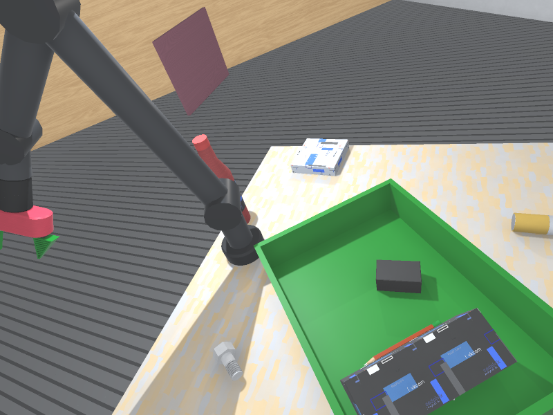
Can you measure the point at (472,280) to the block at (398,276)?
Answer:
approximately 11.5 cm
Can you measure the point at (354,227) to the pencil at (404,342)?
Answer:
approximately 25.0 cm
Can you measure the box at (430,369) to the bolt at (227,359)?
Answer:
approximately 29.6 cm
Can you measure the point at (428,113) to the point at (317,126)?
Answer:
approximately 73.0 cm
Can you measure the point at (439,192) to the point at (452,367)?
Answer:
approximately 39.6 cm
